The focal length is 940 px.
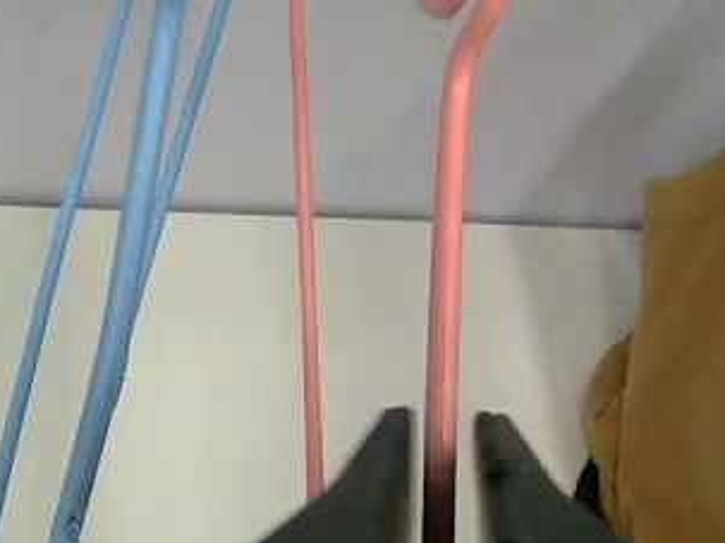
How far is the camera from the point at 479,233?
2.062 ft

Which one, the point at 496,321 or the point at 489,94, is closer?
the point at 489,94

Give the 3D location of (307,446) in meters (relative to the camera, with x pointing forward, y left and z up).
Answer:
(0.531, 0.030, -0.099)

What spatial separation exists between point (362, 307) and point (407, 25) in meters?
0.19

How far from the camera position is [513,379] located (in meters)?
0.58

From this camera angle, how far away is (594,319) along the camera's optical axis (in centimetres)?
61.6

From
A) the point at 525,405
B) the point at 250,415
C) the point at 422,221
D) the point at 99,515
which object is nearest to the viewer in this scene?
the point at 99,515

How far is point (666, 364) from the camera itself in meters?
0.48

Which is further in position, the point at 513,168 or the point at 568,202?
the point at 568,202

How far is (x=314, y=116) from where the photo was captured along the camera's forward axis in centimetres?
51.5

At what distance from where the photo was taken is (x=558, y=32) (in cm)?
46.7

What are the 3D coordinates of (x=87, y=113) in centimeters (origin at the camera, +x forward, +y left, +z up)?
(49.1, 13.7, 7.9)

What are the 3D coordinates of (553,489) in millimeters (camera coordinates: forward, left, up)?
(105, -22, -25)

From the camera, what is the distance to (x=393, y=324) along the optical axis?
58.1 cm

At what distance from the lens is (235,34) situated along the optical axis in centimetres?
45.2

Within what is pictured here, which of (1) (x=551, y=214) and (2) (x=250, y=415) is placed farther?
(1) (x=551, y=214)

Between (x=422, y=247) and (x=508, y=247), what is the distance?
0.06 metres

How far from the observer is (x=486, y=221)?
63.4 cm

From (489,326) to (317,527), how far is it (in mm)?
507

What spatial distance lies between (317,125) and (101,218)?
0.15 meters

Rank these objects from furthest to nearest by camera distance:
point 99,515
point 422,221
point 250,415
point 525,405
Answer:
1. point 422,221
2. point 525,405
3. point 250,415
4. point 99,515

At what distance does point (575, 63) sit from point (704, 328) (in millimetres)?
156

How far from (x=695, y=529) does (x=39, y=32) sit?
1.319ft
